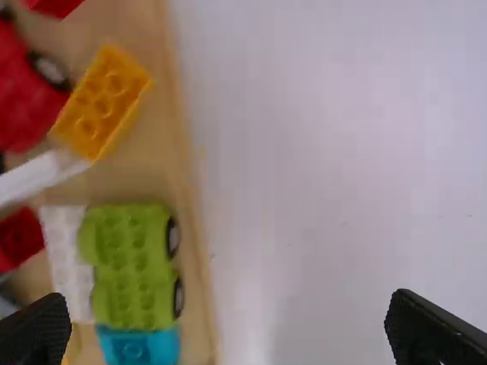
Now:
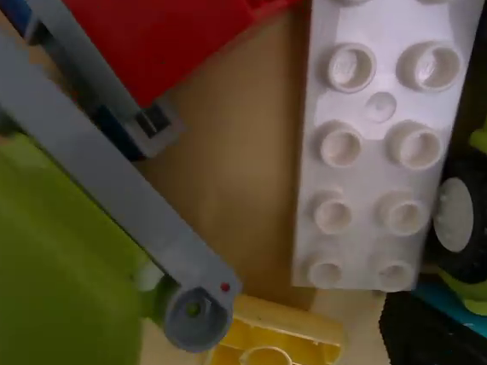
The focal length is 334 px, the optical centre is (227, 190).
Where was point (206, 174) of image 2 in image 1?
[32, 281]
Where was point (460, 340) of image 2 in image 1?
on the gripper
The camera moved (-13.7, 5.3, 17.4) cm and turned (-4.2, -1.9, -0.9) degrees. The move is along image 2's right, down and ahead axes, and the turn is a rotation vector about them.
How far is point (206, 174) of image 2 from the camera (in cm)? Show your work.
Same point in image 1: (32, 281)
Lens distortion: small
With the camera's turn undone = (32, 281) rotated by (4.2, 1.9, 0.9) degrees = (48, 251)
Shift in x = 48 − 206 = -158 px
Pixels from centre = 48 − 227 = -179 px
Depth = (focal length × move right − pixels from centre × move ahead) ÷ shift = (334 × (-13.7) − (-179) × 17.4) ÷ (-158) = (-4575.8 − (-3114.6)) ÷ (-158) = -1461.2 ÷ (-158) = 9.2 cm
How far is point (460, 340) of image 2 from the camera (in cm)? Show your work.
Same point in image 1: it moves with the camera, so can't triangulate
Depth by eye ≈ 6.6 cm
